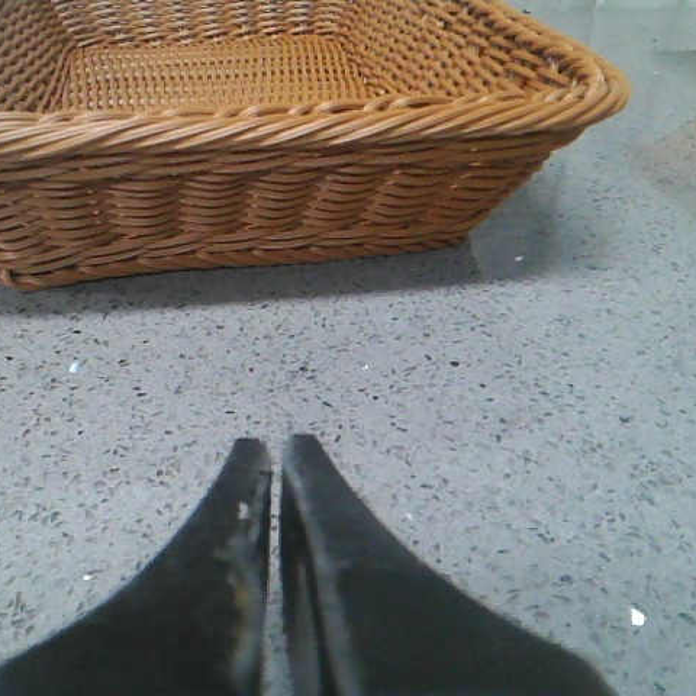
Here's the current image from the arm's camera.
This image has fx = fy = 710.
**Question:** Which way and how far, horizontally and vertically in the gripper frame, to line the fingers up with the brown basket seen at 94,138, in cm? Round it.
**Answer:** It's 4 centimeters to the left and 5 centimeters up in the gripper's frame.

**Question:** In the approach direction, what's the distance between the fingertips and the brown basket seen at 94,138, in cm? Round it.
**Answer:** Something like 10 centimeters.

